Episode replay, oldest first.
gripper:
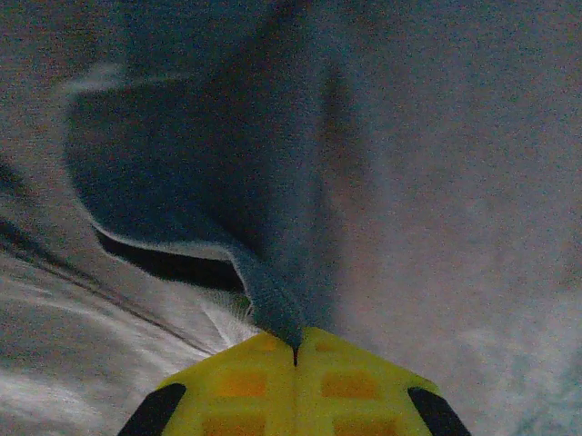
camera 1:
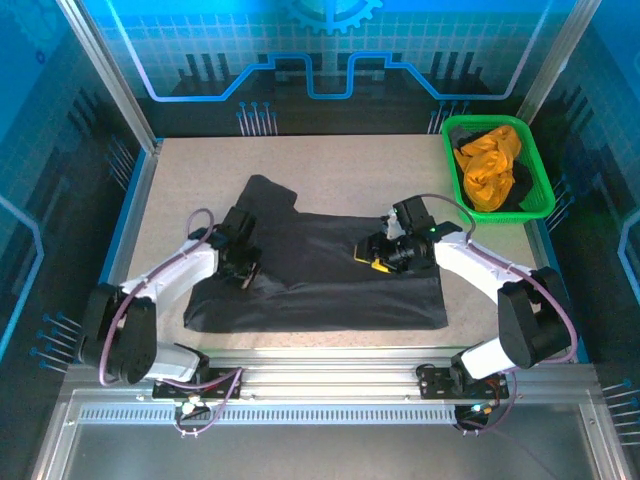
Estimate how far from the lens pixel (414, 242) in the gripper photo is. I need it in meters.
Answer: Around 0.152 meters
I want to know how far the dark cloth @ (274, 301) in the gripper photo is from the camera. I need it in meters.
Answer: Around 0.098 meters
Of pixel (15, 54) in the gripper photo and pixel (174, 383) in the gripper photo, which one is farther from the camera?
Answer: Pixel (15, 54) in the gripper photo
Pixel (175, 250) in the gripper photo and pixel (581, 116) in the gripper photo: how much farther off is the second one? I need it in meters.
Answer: Around 0.029 meters
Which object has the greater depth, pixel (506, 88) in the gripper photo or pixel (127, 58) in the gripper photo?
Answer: Pixel (506, 88) in the gripper photo
